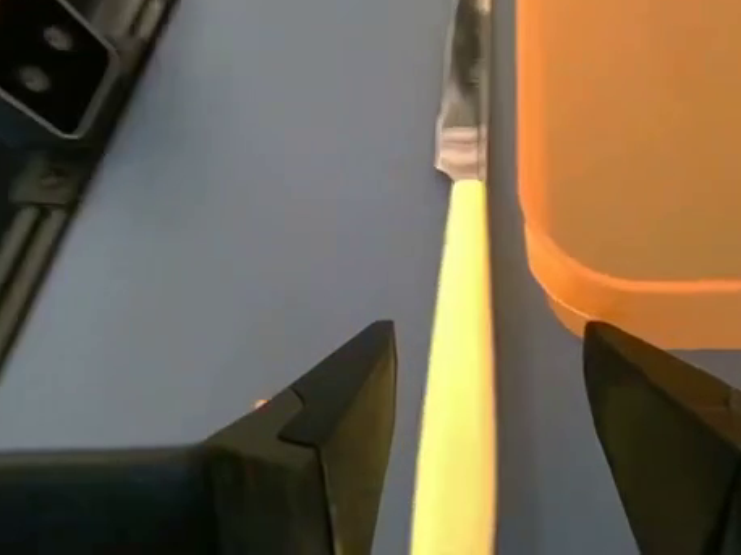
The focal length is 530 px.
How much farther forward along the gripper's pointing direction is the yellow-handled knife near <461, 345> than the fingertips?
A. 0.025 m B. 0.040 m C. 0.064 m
A. 0.025 m
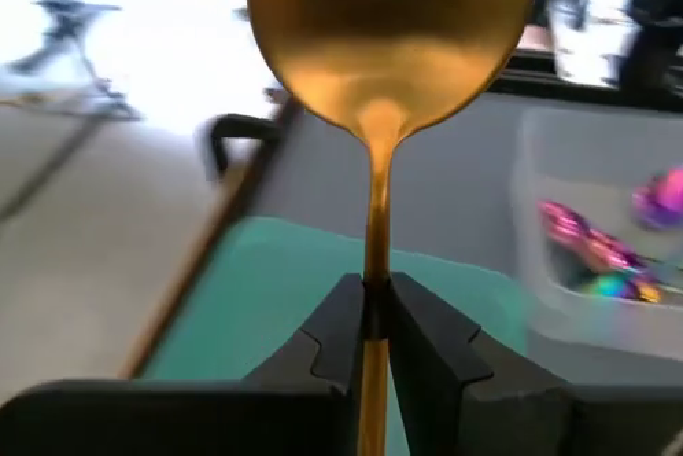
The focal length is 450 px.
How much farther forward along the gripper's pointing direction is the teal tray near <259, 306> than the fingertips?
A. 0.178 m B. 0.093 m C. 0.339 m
A. 0.178 m
